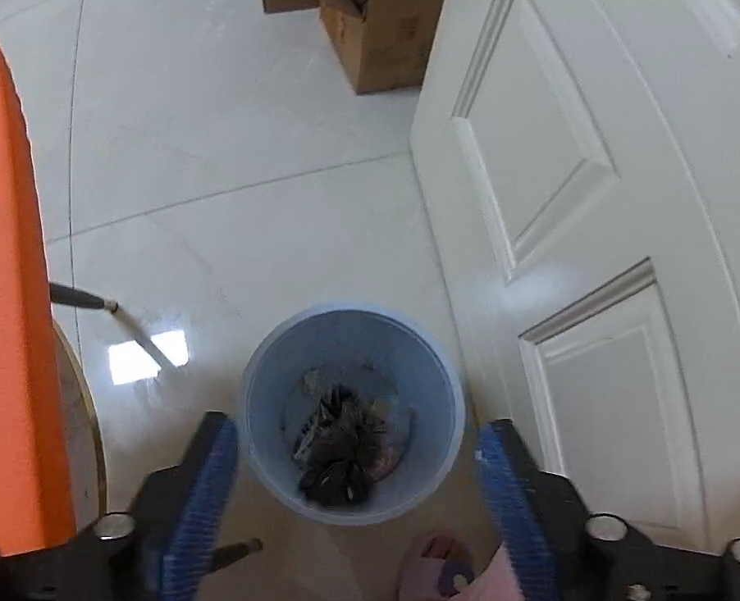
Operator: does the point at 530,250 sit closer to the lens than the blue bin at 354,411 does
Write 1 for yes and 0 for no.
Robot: 1
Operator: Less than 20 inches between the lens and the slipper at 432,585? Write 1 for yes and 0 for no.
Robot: 0
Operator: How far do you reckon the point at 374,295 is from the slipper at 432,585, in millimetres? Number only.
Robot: 490
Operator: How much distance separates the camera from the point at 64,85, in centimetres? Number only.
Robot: 98.6
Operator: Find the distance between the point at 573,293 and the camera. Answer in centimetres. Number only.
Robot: 46.4
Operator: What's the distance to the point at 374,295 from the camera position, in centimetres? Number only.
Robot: 89.3
